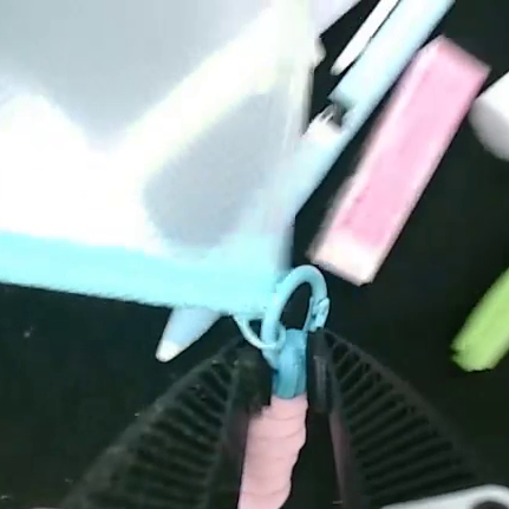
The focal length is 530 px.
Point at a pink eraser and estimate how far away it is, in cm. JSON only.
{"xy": [398, 160], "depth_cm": 14.2}
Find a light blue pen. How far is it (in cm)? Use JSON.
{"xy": [392, 53], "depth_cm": 14.2}
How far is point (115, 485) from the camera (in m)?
0.087
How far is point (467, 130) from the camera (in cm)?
15.9
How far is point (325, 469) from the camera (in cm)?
17.1
